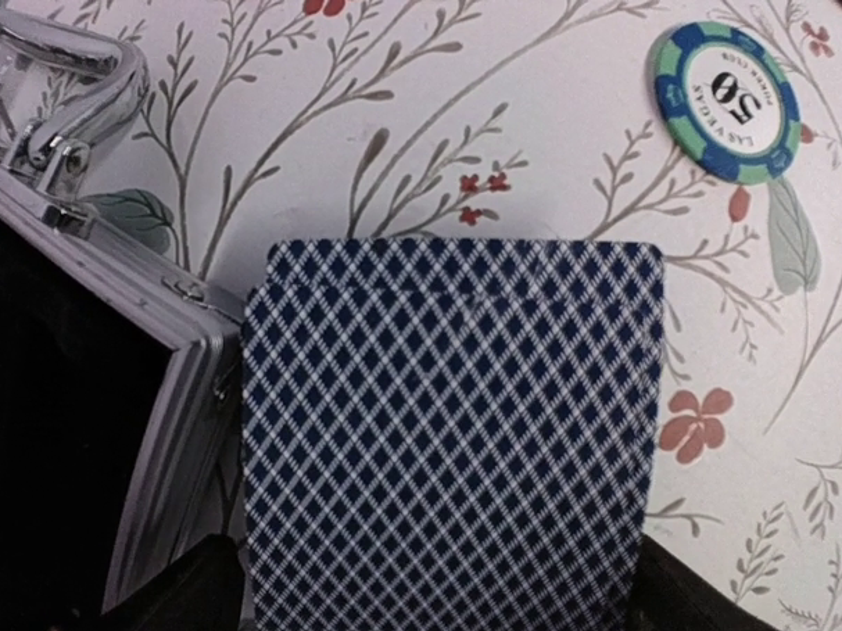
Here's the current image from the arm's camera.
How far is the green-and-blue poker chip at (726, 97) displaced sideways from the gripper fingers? right: 67 millimeters
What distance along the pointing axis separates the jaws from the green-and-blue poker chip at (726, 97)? 34 millimeters
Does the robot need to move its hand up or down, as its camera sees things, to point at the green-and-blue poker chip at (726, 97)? up
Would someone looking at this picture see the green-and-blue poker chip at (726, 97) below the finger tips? no
